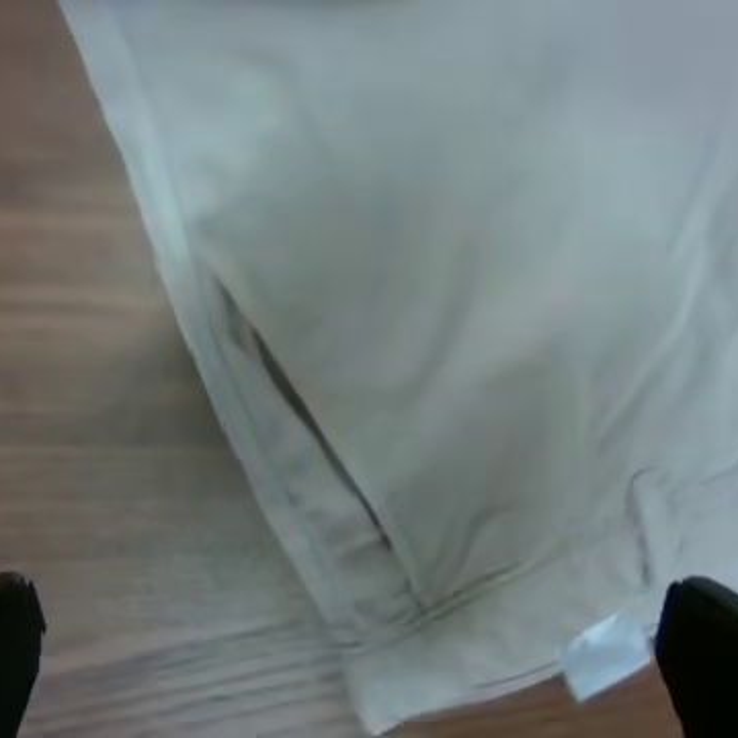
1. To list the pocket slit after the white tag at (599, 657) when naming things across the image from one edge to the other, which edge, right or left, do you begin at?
right
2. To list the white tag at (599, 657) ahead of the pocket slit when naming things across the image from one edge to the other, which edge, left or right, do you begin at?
right
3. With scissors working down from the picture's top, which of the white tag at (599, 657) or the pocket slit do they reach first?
the pocket slit
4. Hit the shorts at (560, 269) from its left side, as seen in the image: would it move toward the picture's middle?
no
